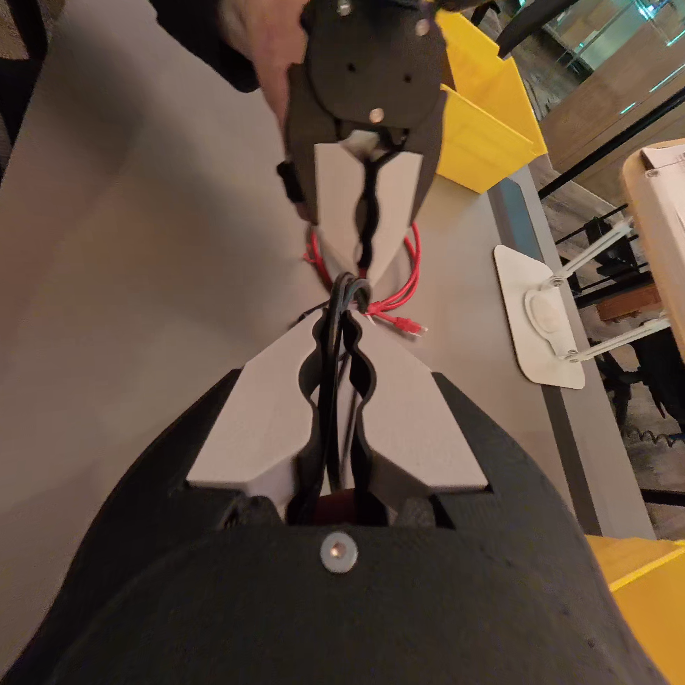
Which one is less deep in the scene, the mount seen at x=540, y=318 or the spot at pixel x=195, y=452? Answer in a sentence.
=> Depth-wise, of the mount seen at x=540, y=318 and the spot at pixel x=195, y=452, the nearer is the spot at pixel x=195, y=452.
Along the viewing direction, how far away is the spot at pixel x=506, y=130 (millimetres)? Answer in a sentence.
=> The depth of the spot at pixel x=506, y=130 is 406 mm.
At what distance from the camera does the spot at pixel x=539, y=275 appear (millimetres)? Answer in a sentence.
=> The distance between the lens and the spot at pixel x=539, y=275 is 529 mm.
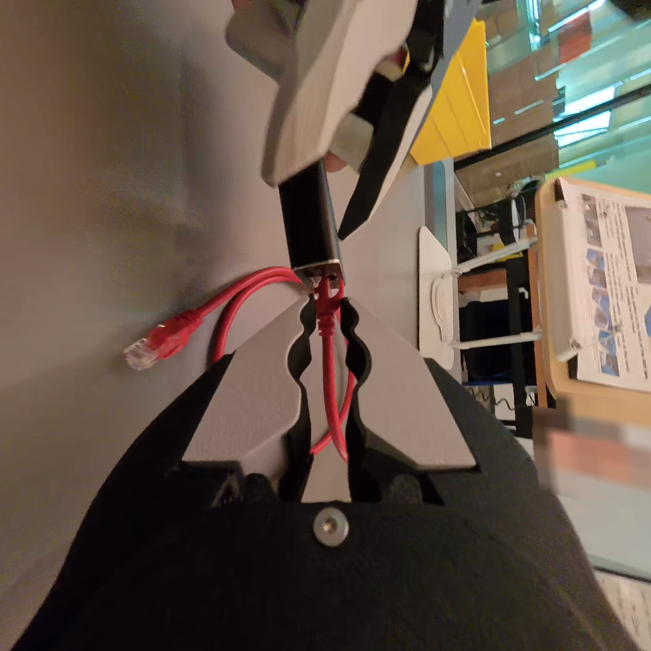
Which one is less deep in the scene, the spot at pixel x=290, y=634 or the spare plug seen at x=160, y=338? Answer in a sentence.
=> Depth-wise, of the spot at pixel x=290, y=634 and the spare plug seen at x=160, y=338, the nearer is the spot at pixel x=290, y=634.
Along the viewing direction, how far away is the spot at pixel x=500, y=220 (millimetres)? Answer in a sentence.
=> The depth of the spot at pixel x=500, y=220 is 1776 mm.
At what distance from the camera does the spot at pixel x=599, y=240 appear (millimetres)? Answer in a sentence.
=> The distance between the lens and the spot at pixel x=599, y=240 is 385 mm.
